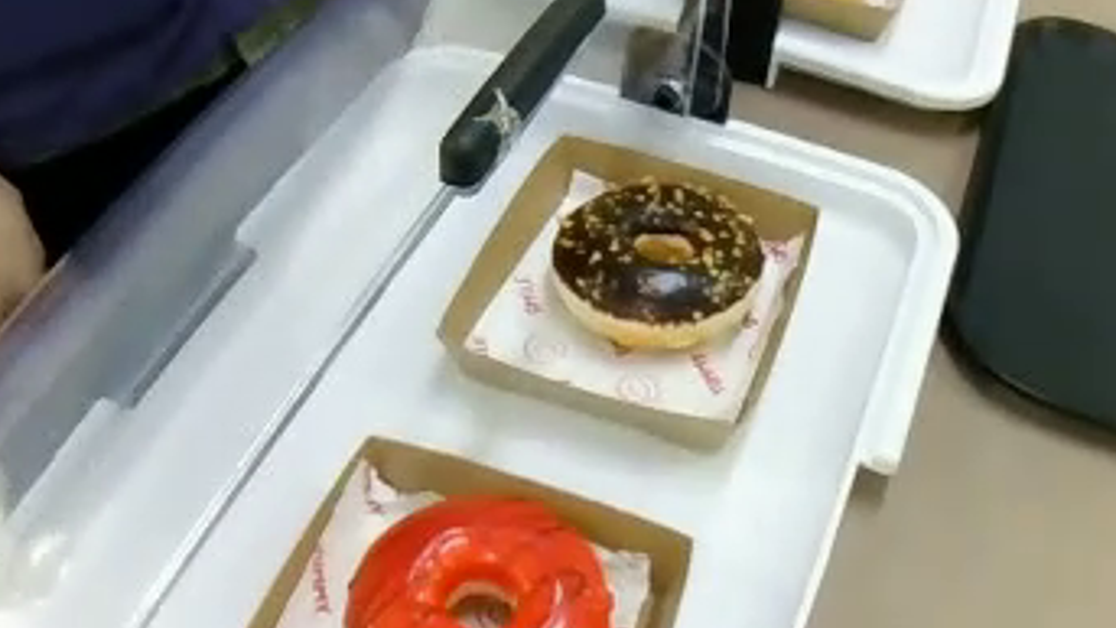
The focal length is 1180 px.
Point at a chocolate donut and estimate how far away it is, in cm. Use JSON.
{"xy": [658, 265], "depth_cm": 49.4}
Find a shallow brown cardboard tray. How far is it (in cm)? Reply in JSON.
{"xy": [782, 216], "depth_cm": 54.2}
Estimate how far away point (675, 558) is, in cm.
42.2
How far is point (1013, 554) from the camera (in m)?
0.46
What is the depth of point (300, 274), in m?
0.28
